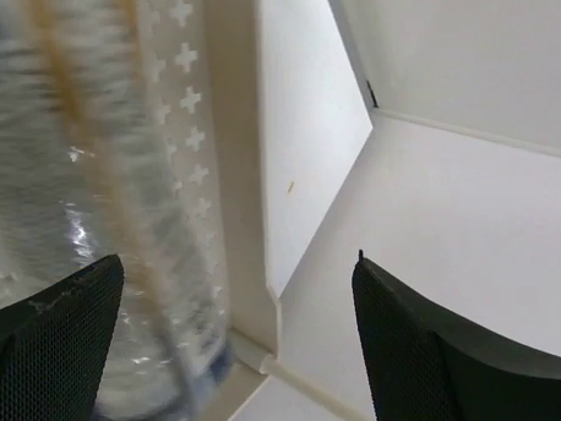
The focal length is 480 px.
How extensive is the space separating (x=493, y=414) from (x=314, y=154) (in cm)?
43.8

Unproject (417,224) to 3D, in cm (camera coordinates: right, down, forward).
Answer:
(14.9, 1.5, 53.6)

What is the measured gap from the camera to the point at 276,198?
46.2 centimetres

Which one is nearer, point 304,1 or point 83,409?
point 83,409

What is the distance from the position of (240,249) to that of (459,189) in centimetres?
29.4

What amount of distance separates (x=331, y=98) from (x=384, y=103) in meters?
0.131

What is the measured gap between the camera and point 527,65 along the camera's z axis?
0.424 meters

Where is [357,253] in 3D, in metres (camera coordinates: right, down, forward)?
(0.085, 0.049, 0.546)

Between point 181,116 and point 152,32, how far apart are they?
0.054 m

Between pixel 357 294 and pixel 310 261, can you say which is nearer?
pixel 357 294

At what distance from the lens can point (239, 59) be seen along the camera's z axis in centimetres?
27.4

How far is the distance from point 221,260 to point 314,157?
0.591 feet

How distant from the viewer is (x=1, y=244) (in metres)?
0.216

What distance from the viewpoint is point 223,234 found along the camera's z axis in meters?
0.355

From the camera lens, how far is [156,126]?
0.860 ft

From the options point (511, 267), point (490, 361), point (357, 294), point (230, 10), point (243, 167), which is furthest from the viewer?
point (511, 267)

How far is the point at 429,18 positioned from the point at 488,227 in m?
0.218

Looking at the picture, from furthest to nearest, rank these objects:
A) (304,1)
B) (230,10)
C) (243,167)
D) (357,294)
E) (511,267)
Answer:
(511,267)
(304,1)
(243,167)
(230,10)
(357,294)

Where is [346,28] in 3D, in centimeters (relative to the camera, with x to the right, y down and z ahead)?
(6.3, -17.6, 46.6)

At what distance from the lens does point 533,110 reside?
46.9 centimetres

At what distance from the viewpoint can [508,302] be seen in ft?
1.542

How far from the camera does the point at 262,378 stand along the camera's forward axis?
0.371 metres

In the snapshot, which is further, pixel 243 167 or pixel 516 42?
pixel 516 42
